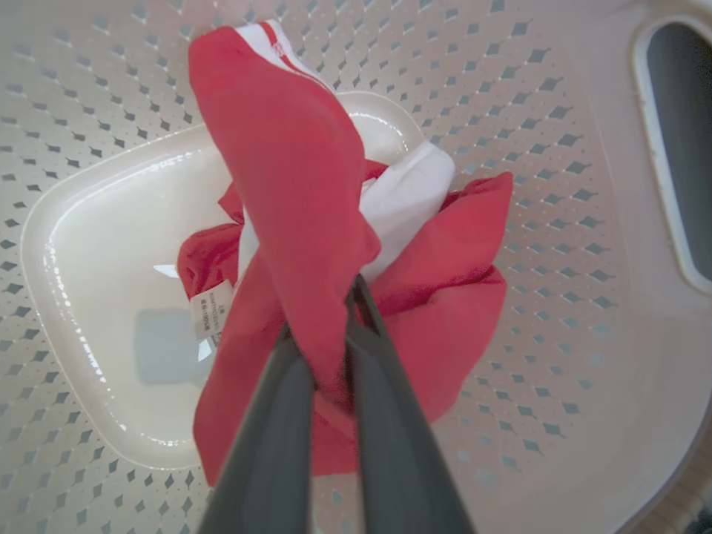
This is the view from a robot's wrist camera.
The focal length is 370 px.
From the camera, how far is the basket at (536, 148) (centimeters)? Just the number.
16.9

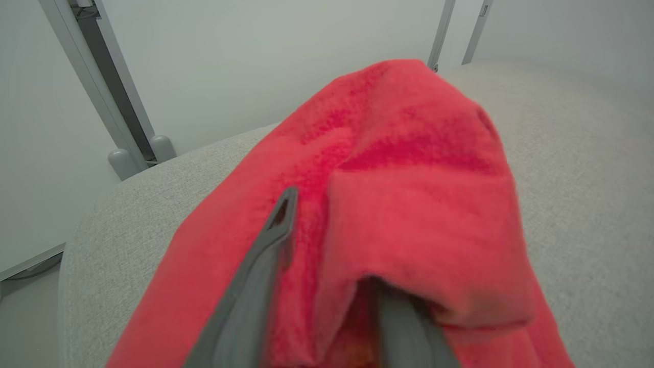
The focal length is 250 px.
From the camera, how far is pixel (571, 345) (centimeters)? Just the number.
14.3

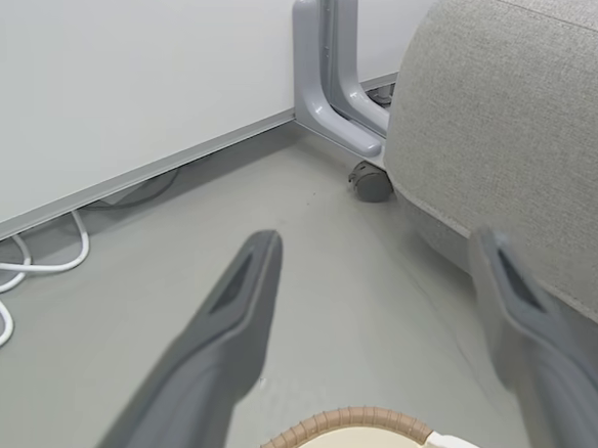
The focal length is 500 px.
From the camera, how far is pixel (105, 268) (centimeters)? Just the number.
63.0

